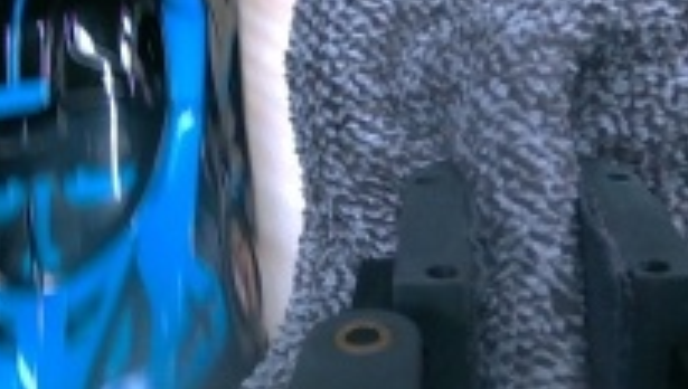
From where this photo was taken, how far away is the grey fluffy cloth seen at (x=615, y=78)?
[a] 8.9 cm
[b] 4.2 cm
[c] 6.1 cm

[a]

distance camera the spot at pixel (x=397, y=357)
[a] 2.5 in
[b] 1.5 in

[a]

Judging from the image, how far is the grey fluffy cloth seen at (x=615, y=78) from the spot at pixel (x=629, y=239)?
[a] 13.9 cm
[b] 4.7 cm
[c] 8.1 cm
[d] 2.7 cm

[d]

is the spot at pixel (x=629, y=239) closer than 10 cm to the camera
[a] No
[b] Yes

[b]

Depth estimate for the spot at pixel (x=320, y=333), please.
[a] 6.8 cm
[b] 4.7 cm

[a]

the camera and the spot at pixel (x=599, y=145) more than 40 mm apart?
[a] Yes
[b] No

[a]

